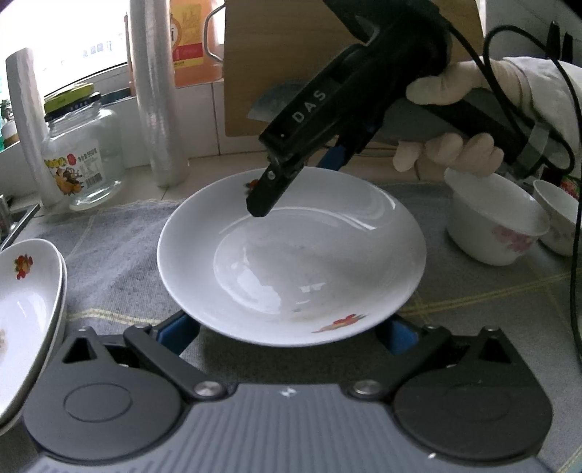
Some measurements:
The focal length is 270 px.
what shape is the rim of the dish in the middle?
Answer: it's round, though it looks like an oval from this angle.
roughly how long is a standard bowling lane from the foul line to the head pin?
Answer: it's about 60 feet, or a little over 18 metres.
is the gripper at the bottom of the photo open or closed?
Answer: open, around a plate
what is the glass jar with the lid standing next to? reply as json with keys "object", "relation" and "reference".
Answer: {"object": "glass jar", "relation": "next to", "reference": "clear plastic roll"}
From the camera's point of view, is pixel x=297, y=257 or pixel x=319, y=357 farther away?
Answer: pixel x=297, y=257
